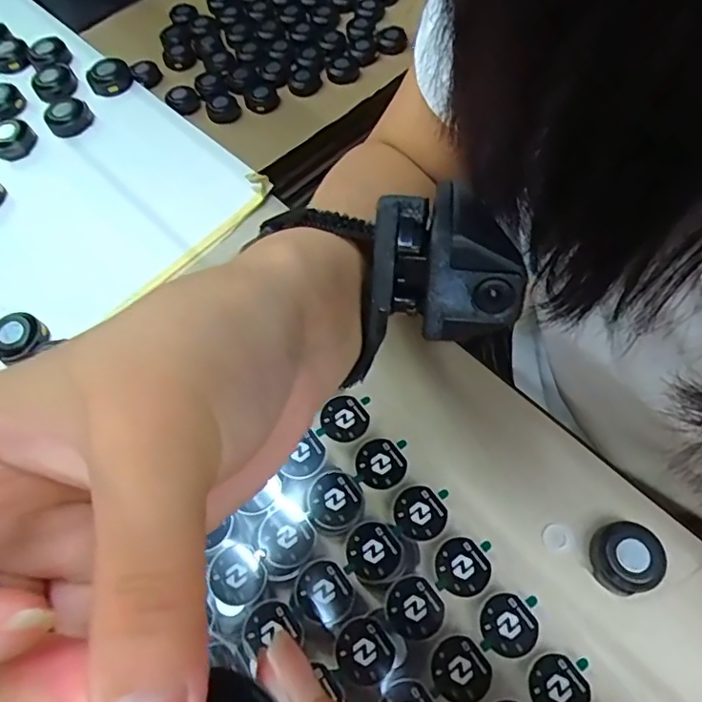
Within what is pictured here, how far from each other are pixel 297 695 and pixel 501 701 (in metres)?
0.166

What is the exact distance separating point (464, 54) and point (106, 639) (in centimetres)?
17.6

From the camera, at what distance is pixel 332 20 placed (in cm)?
56.8

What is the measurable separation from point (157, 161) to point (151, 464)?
1.149ft

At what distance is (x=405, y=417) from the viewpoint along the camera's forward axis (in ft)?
0.908

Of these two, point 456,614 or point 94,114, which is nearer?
point 456,614

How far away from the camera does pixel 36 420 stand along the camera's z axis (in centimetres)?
10.2

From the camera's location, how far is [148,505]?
0.088 meters

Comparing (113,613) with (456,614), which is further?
(456,614)

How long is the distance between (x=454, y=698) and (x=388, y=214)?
0.193 metres

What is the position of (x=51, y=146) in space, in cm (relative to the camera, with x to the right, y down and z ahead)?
(-21.5, -14.7, 39.9)

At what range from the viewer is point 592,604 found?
24.6 cm

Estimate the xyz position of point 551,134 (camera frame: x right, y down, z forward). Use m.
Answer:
(0.073, -0.079, 0.204)

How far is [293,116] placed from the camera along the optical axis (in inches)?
20.24

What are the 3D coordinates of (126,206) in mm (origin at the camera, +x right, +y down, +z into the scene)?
(-156, -101, 388)

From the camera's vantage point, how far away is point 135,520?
0.087 m

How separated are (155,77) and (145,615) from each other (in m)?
0.615

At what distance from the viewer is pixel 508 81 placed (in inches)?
7.29

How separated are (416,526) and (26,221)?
325 mm

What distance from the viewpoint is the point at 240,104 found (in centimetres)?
52.9

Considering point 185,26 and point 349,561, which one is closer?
point 349,561

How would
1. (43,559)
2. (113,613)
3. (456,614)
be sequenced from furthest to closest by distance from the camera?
1. (456,614)
2. (43,559)
3. (113,613)

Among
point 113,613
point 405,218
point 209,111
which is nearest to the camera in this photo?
point 113,613
